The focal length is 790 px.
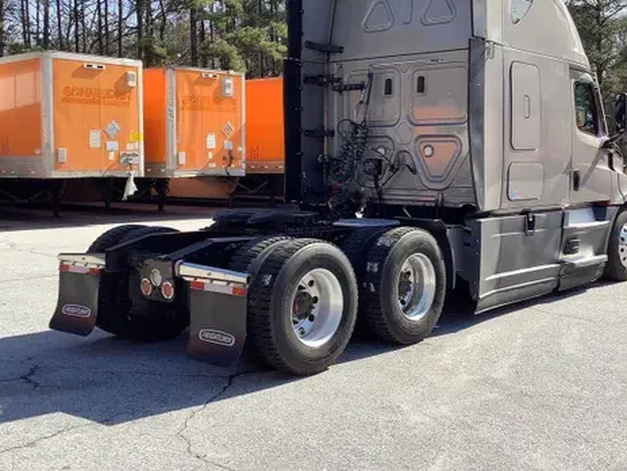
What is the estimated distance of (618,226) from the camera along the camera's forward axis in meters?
9.44

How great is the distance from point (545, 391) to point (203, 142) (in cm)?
1473

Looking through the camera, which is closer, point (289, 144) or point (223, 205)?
point (289, 144)

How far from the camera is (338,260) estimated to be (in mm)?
6003

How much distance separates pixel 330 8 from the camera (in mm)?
8331

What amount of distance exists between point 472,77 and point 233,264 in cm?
281

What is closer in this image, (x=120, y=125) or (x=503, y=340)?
(x=503, y=340)

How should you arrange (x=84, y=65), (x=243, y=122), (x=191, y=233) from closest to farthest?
(x=191, y=233), (x=84, y=65), (x=243, y=122)

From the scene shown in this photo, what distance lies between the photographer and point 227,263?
20.2ft

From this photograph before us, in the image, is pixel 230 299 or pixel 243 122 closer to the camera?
pixel 230 299

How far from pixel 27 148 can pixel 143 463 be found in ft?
44.5

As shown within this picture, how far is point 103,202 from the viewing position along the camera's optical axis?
20.9 m

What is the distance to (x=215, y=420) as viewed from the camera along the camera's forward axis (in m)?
4.89

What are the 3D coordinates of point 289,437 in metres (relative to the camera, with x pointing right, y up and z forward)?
(-0.13, -1.16, 4.60)

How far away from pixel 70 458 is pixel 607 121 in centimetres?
749

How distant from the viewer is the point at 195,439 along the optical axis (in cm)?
457

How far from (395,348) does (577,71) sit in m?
4.04

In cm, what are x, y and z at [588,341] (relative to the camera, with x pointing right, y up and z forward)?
(237, -92, 677)

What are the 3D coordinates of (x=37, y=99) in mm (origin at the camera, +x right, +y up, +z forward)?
(-5575, 2748, 16058)

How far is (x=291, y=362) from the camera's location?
5.64 m

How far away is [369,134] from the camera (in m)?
8.13

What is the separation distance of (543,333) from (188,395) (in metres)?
3.38

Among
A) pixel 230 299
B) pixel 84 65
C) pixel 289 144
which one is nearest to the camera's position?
pixel 230 299
